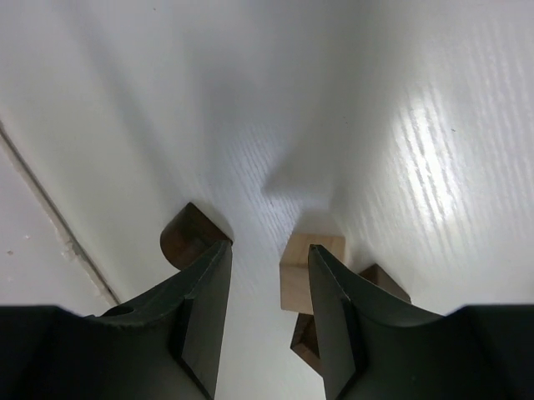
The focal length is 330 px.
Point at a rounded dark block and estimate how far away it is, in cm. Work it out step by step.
Position in the image: (185, 237)
Opposite edges: (170, 263), (212, 221)
Size in the image = √((212 − 170)² + (263 − 221)²) = 59 px
Actual size ≈ 3.4 cm
Depth = focal length × actual size / size in the image = 330 × 3.4 / 59 = 19.0 cm
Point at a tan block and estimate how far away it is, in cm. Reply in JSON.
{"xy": [296, 282], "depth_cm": 14.5}
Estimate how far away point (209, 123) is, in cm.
16.5
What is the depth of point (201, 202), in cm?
18.5
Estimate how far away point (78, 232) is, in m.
0.22
